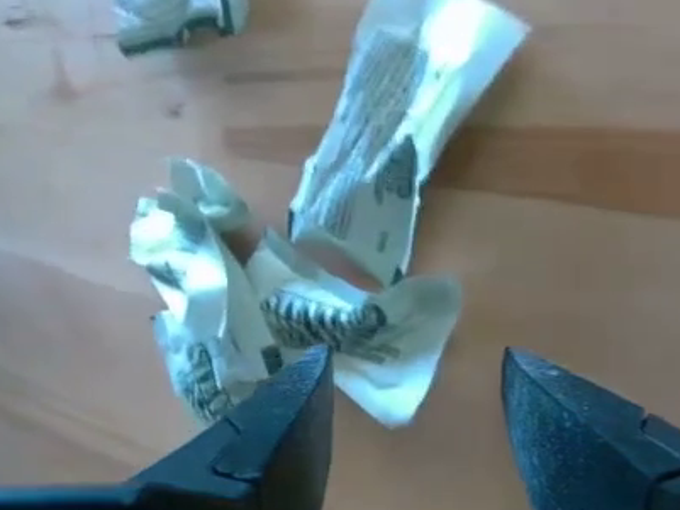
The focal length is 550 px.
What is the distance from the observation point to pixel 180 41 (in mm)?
142

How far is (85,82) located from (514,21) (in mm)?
129

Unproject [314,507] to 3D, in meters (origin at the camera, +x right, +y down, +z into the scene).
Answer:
(-0.004, 0.040, 0.086)

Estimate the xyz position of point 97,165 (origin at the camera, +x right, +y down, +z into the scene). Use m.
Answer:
(-0.074, -0.027, 0.173)

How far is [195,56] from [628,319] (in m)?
0.119

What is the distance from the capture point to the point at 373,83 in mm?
114

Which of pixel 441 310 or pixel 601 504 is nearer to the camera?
pixel 601 504

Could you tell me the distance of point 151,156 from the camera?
16.0 cm

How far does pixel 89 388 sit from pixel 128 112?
0.096m

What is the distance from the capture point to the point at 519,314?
4.32 inches

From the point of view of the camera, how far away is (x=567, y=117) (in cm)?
10.0

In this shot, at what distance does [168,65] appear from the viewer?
0.151 m

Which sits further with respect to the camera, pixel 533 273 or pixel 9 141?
pixel 9 141

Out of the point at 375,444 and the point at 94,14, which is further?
the point at 94,14

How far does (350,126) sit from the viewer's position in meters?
0.117

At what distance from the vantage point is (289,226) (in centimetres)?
12.8

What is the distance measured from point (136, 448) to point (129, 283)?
0.057m

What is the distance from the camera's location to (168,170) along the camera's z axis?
0.157 meters

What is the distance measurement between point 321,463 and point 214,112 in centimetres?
9.4

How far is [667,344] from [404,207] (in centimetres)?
5.5

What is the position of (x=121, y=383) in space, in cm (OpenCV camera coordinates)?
(-7.2, 4.3, 18.4)

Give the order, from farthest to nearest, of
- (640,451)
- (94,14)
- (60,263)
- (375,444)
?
(60,263), (94,14), (375,444), (640,451)

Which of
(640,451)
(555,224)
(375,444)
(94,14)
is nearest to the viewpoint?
(640,451)
